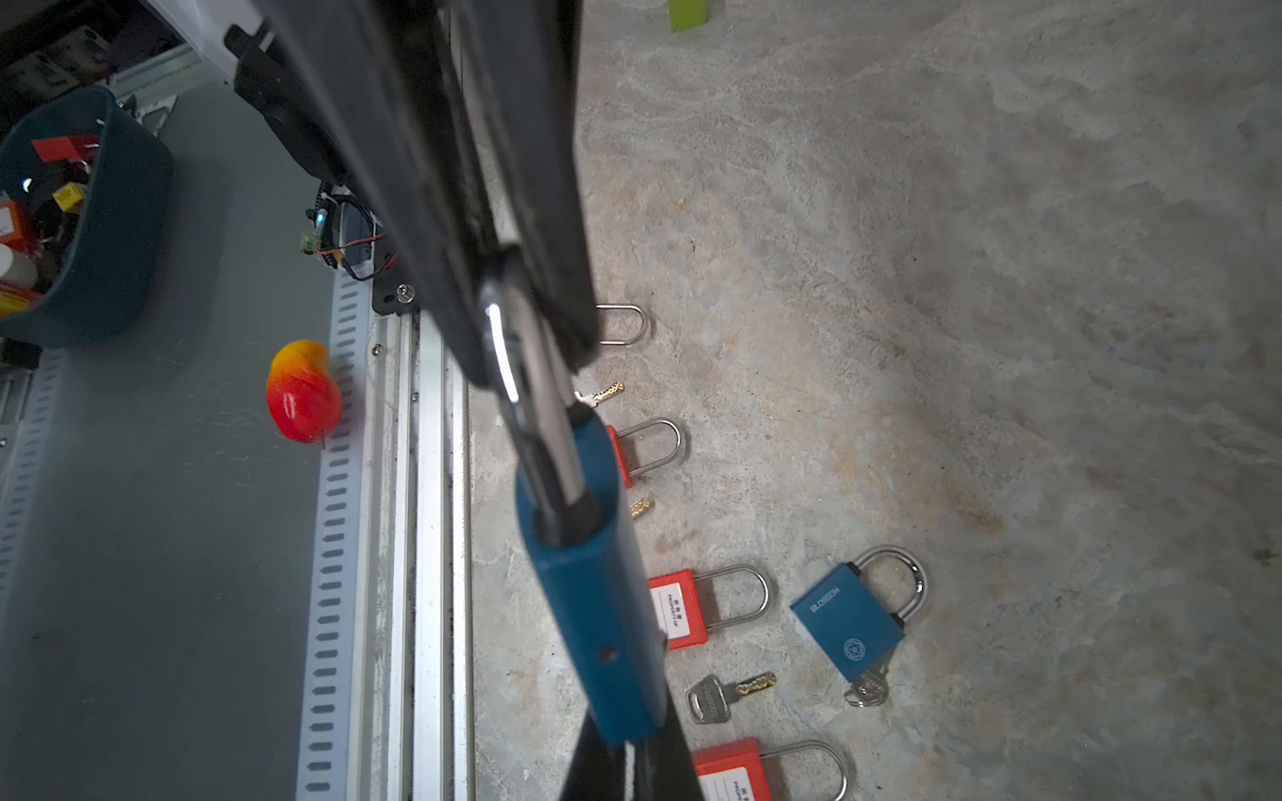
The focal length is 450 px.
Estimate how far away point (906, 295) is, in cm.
29.0
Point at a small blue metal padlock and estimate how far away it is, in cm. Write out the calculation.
Position in the image: (848, 621)
Opposite edges: (826, 654), (925, 595)
Size in the image = √((925 - 826)² + (654 - 595)²) = 115 px
True size ≈ 6.5 cm
Distance from the camera = focal length × true size / size in the image = 450 × 6.5 / 115 = 25.4 cm
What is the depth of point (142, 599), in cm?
37.8
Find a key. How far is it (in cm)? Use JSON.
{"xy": [710, 699], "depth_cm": 26.3}
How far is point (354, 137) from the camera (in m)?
0.04
